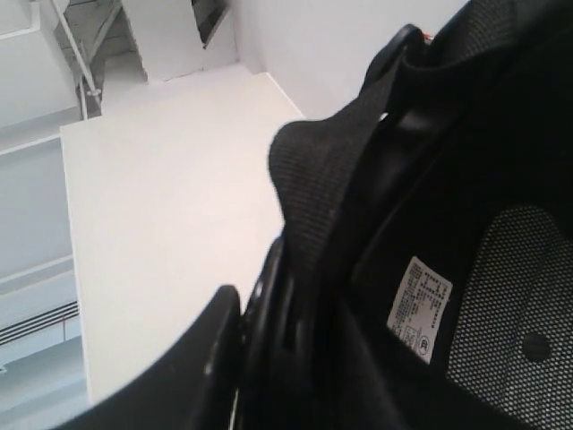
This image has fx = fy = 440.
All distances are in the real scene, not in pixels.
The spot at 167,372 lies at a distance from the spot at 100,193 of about 149.1 cm.
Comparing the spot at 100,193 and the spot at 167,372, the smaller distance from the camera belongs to the spot at 167,372.
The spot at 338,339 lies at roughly 9.8 cm from the camera.
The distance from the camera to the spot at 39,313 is 284.5 cm.
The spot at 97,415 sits 6.2 cm from the camera.
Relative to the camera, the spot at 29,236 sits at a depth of 248.0 cm.
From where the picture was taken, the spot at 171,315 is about 110.8 cm away.
